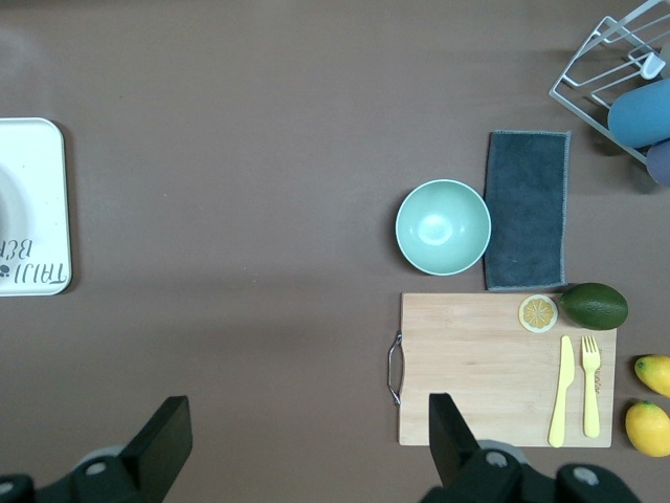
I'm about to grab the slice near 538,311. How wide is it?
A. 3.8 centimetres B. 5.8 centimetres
B.

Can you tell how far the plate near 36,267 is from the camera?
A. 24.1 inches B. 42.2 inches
A.

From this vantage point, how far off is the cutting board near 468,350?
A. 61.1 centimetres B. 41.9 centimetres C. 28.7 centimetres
A.

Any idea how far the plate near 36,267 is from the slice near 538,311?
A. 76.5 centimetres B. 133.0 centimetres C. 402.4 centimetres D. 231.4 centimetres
A.

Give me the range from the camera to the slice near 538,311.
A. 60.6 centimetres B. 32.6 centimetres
A.

